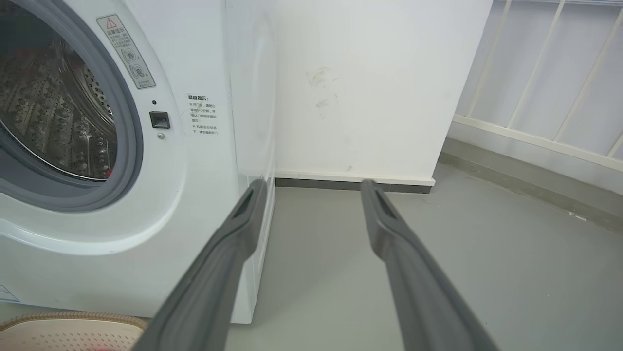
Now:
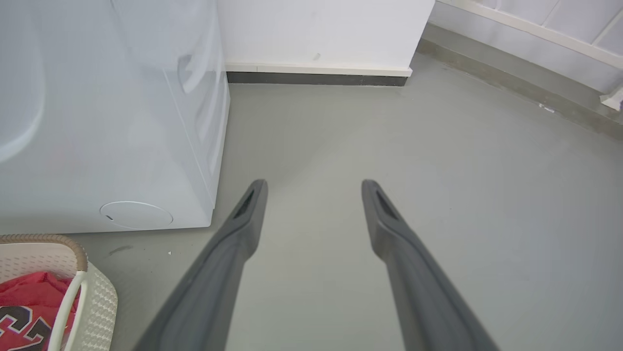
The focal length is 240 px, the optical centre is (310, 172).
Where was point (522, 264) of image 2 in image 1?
out of view
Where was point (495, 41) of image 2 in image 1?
[512, 152]
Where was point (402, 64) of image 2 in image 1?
[425, 174]
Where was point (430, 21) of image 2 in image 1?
[448, 136]
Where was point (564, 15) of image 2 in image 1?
[574, 132]
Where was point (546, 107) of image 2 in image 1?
[577, 215]
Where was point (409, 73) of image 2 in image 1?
[432, 183]
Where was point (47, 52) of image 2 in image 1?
[186, 189]
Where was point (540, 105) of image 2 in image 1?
[570, 213]
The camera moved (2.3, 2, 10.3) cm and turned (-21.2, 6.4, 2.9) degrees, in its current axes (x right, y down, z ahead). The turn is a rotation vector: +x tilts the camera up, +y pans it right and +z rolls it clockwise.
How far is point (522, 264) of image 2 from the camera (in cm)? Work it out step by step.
Match in image 1: out of view, so can't triangulate
Depth: about 52.9 cm
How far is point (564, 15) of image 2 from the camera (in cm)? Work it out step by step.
Match in image 1: (574, 132)
Lens distortion: too large to triangulate
Depth: about 94.7 cm
